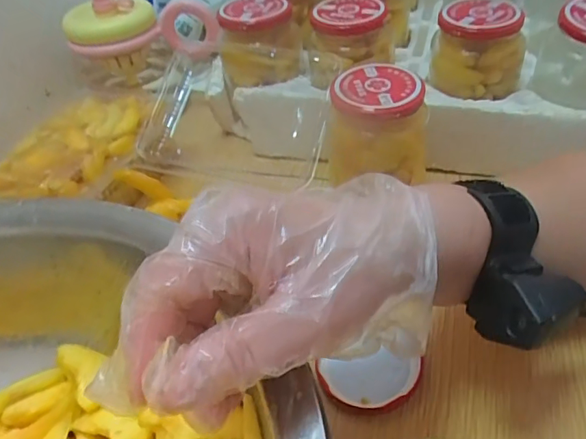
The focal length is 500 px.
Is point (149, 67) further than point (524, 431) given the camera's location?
Yes

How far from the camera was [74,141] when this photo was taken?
45.5cm

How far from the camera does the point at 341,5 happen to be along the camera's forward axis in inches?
18.28

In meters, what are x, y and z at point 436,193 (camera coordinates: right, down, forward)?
(0.071, -0.013, 0.240)

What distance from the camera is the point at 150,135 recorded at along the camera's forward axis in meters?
0.486

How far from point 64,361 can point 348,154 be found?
0.242 meters

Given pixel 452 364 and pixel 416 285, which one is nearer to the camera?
pixel 416 285

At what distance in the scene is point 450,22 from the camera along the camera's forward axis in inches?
16.04

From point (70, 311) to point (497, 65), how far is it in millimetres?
382

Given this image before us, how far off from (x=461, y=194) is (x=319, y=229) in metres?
0.100

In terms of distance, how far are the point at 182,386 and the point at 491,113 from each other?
35.5 cm

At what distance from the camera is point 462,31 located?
0.401 meters

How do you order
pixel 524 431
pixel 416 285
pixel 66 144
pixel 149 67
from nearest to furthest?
pixel 416 285, pixel 524 431, pixel 66 144, pixel 149 67

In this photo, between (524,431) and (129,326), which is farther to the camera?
(524,431)

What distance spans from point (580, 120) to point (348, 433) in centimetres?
31.2

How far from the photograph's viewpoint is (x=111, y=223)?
30.7cm

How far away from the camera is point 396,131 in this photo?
1.185 ft

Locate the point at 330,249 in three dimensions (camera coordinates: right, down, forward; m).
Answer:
(0.014, 0.011, 0.186)

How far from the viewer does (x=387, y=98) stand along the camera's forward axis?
359 mm

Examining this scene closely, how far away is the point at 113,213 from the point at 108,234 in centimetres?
1.3

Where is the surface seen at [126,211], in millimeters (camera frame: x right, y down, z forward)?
(-99, -5, 309)

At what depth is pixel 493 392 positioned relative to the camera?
1.023ft

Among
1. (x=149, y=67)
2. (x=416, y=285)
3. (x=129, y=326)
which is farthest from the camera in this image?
(x=149, y=67)
